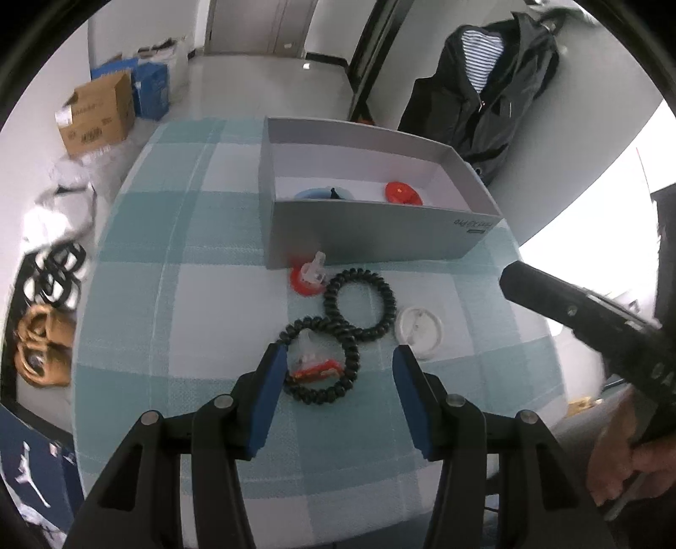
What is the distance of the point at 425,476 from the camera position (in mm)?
131

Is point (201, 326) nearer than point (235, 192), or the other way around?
point (201, 326)

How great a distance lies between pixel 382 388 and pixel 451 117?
0.44m

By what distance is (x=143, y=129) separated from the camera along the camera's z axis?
61.9 cm

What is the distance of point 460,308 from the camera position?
202 mm

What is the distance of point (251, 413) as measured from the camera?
7.1 centimetres

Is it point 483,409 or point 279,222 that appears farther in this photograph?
point 483,409

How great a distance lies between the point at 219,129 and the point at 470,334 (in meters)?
0.33

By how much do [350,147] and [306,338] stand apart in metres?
0.16

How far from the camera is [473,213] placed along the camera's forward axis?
0.17 meters

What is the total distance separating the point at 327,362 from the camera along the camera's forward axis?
0.477 ft

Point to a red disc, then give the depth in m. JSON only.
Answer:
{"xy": [307, 275], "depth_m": 0.162}

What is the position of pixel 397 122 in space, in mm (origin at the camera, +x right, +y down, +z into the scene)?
(231, -637, 838)

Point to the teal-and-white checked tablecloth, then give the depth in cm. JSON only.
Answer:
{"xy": [178, 296], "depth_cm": 14.3}

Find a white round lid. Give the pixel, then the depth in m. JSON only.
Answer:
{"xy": [419, 332], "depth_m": 0.179}

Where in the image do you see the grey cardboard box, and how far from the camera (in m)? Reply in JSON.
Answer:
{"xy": [380, 230], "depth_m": 0.159}

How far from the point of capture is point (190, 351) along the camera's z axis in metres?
0.13

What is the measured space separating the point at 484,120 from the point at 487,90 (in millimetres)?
59

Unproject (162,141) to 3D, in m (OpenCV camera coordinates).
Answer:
(-0.188, -0.157, 0.198)

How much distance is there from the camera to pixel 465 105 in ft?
1.03

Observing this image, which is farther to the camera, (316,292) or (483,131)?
(483,131)
